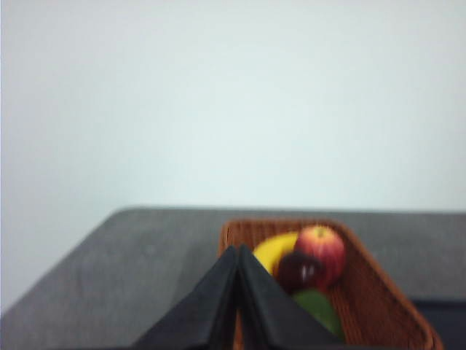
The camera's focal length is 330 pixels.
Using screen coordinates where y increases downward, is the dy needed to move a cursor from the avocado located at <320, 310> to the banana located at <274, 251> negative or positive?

Negative.

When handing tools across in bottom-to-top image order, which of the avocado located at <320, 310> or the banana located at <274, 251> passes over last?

The banana.

